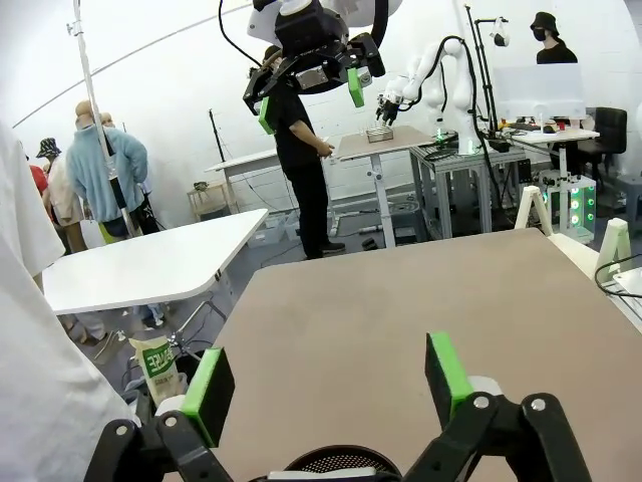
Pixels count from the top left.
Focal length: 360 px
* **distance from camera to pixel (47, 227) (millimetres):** 477
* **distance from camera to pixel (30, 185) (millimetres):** 443
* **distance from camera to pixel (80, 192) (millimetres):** 2211
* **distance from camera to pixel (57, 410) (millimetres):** 348
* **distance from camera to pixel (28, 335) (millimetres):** 346
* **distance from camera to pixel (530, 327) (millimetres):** 413
